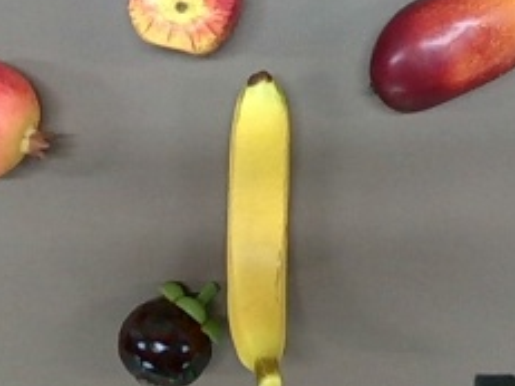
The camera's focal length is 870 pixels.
teleop here, will the banana fit between the pads at 5.1 cm open?
Yes.
Depth to the banana, please. [cm]
54.8
What's the span of the banana along its longest direction? [cm]
18.4
please estimate depth for the apple
[cm]
50.6
